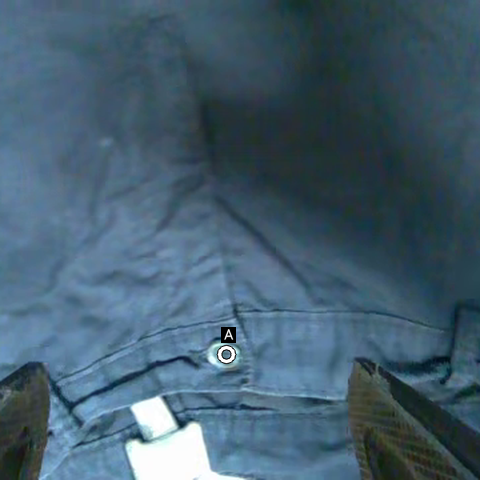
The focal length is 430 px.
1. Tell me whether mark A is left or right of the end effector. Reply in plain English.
Relative to the gripper, mark A is on the right.
